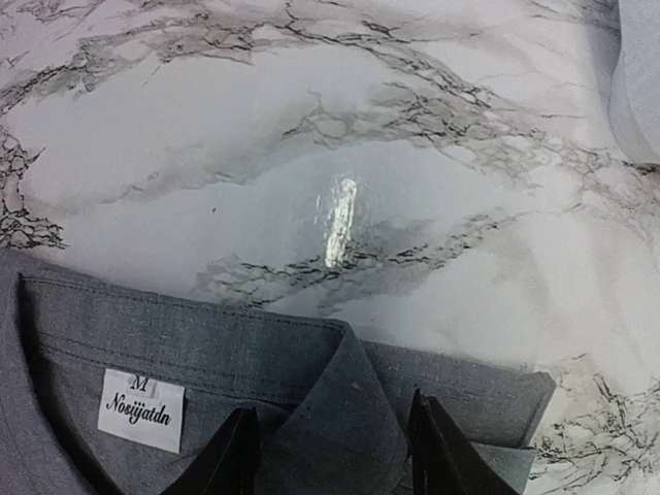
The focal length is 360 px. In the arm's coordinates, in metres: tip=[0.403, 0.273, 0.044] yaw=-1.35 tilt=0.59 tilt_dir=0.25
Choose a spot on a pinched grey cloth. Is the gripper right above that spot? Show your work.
Pinched grey cloth: at (331, 394)
Going straight down, the gripper lands at: (325, 416)
Error right in the image: about 0.002 m
Error up in the image: about 0.008 m
Image right, in the arm's axes = (cos(yaw), sin(yaw)) = (cos(-1.35), sin(-1.35)) = (0.219, -0.976)
Image up, in the arm's axes = (-sin(yaw), cos(yaw)) = (0.976, 0.219)
Move = error right * image right + error up * image up = 0.002 * (0.219, -0.976) + 0.008 * (0.976, 0.219) = (0.008, 0.000) m
New position = tip + move = (0.403, 0.273) + (0.008, 0.000) = (0.411, 0.273) m
Distance to move = sqrt(0.008^2 + 0.000^2) = 0.008 m
Lined up (within 0.02 m)? 0.008 < 0.02, so yes
